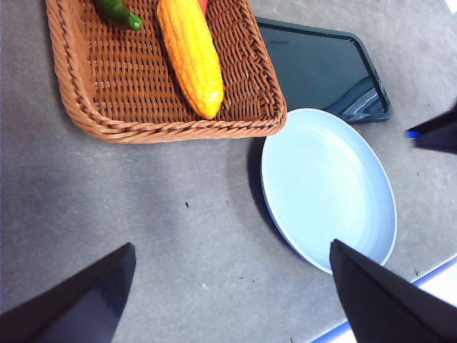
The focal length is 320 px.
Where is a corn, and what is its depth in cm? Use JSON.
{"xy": [191, 53], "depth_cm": 30.6}
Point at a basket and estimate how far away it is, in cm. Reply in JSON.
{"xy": [78, 107], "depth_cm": 21.3}
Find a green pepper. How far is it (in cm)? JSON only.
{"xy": [118, 11], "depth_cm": 28.9}
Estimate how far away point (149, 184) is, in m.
0.286
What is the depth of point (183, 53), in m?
0.307
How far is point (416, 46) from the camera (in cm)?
68.2
